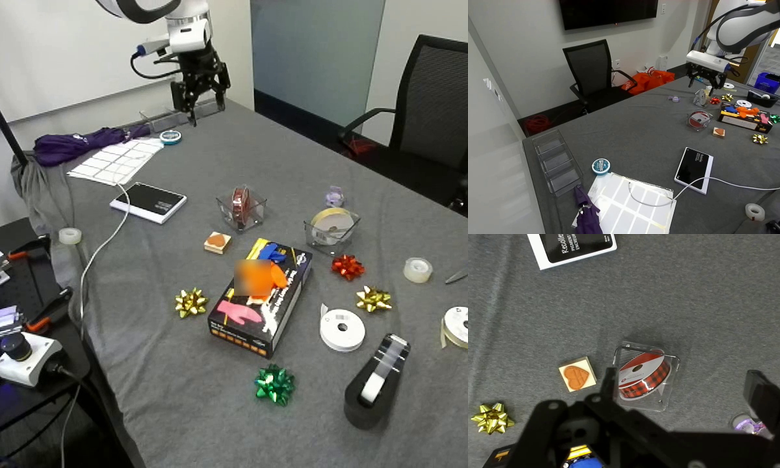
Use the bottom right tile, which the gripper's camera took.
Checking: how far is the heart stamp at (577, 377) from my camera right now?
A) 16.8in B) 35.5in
A) 16.8in
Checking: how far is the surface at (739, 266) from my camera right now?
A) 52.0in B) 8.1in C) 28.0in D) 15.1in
D) 15.1in
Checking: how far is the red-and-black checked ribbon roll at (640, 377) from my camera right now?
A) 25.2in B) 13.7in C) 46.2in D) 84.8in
B) 13.7in
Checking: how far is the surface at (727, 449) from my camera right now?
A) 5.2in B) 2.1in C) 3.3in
C) 3.3in
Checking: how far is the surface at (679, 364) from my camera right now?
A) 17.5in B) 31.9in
A) 17.5in
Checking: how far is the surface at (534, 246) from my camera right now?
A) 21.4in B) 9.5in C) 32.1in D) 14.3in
D) 14.3in
